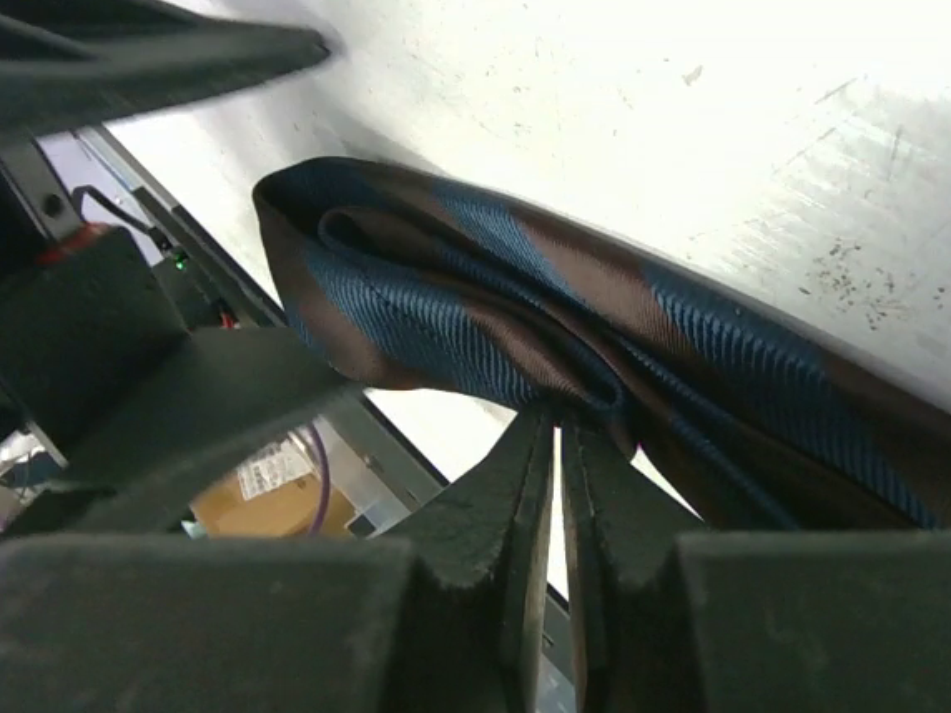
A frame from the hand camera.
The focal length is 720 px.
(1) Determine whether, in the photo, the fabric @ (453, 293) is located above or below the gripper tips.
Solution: above
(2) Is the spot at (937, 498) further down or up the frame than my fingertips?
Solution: down
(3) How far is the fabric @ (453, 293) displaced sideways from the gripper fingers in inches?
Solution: 0.8 inches left
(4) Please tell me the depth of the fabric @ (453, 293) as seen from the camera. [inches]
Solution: 5.4 inches
